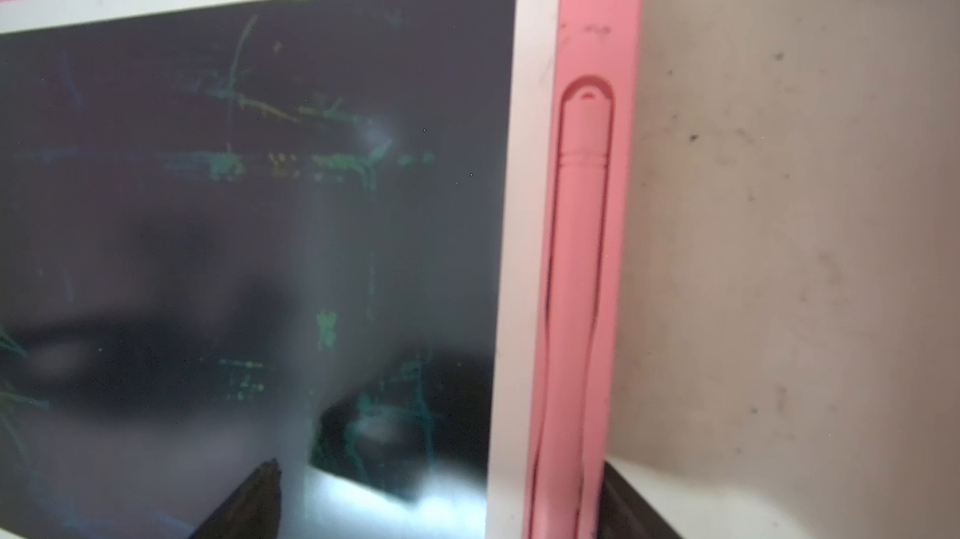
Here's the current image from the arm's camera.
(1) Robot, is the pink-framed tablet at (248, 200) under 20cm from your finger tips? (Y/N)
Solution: Y
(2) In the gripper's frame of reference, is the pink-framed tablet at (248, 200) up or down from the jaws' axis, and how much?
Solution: up 5.7cm
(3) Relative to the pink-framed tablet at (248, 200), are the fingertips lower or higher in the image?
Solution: lower
